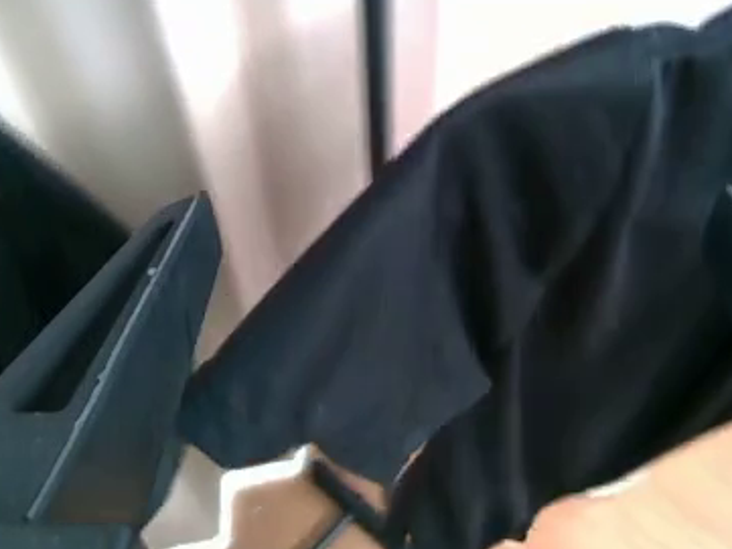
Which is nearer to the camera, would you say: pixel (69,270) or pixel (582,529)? Pixel (69,270).
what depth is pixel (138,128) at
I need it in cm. 62 cm.
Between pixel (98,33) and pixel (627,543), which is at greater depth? Pixel (627,543).
